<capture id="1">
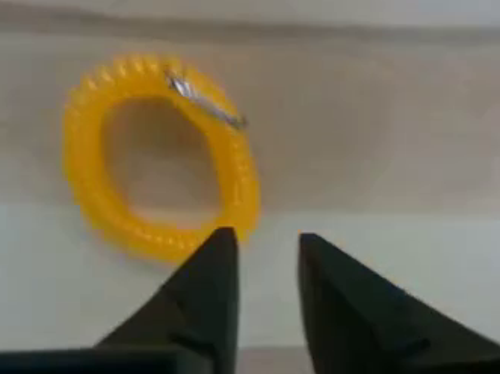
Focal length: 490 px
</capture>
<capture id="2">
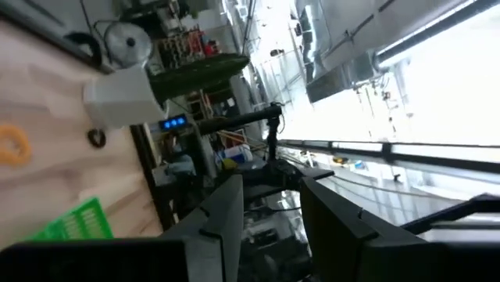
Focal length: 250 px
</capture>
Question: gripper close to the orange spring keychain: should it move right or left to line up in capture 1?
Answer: left

